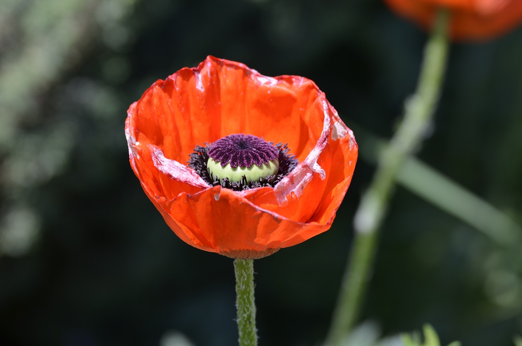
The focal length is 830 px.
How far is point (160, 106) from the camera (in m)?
0.333
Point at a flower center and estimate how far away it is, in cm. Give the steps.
Position in the image: (242, 162)
Edges: (186, 162), (298, 162)
Apparent size = 298 - 186 = 112 px
True size: about 4.5 cm
Distance from the camera = focal length * true size / apparent size = 830 * 4.5 / 112 = 33.3 cm
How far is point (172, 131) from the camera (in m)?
0.340
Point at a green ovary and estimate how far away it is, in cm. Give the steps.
Position in the image: (242, 171)
Edges: (210, 171), (278, 170)
Apparent size = sqrt((278 - 210)^2 + (171 - 170)^2) = 68 px
True size: about 2.7 cm
Distance from the camera = focal length * true size / apparent size = 830 * 2.7 / 68 = 33.0 cm
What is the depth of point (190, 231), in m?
0.297
